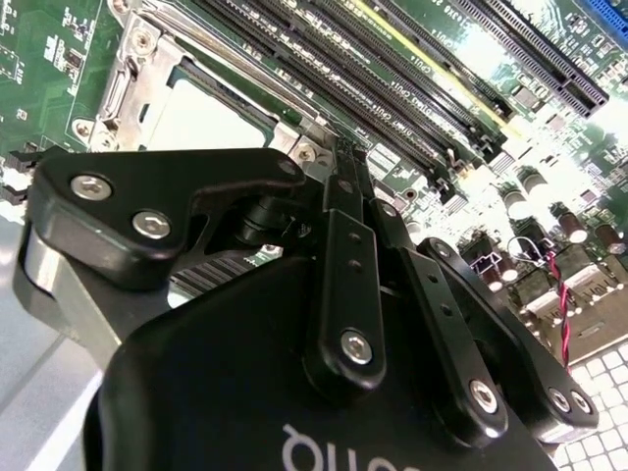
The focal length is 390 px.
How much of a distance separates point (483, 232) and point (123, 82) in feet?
0.515

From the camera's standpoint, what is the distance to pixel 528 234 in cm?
15.8

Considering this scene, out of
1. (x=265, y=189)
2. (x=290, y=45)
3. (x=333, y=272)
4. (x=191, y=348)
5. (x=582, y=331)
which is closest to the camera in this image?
(x=191, y=348)

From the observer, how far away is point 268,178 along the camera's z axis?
0.350ft

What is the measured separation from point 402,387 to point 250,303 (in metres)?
0.033

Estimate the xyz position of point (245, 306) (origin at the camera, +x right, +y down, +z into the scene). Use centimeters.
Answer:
(-1.3, 1.4, 7.4)

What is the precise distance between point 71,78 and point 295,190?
11.1cm

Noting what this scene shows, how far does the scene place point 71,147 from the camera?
173 mm

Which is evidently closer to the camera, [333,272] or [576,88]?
[333,272]

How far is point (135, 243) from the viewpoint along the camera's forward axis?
0.069 m

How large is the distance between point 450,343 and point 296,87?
0.104 m

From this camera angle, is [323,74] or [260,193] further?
[323,74]

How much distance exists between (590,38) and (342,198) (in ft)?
0.308

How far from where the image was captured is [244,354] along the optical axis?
6.5 cm

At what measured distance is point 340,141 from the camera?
0.149 metres

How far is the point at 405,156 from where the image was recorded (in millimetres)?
150

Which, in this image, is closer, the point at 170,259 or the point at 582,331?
the point at 170,259

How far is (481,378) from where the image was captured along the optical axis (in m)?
0.076

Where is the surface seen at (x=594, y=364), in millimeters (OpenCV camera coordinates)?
(107, 49, 146)

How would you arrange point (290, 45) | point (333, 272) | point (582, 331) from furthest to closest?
point (582, 331) → point (290, 45) → point (333, 272)

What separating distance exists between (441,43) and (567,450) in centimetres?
14.7

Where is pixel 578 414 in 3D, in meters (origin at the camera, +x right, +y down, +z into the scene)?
(0.060, 0.041, 0.087)

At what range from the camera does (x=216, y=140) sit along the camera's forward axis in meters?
0.152
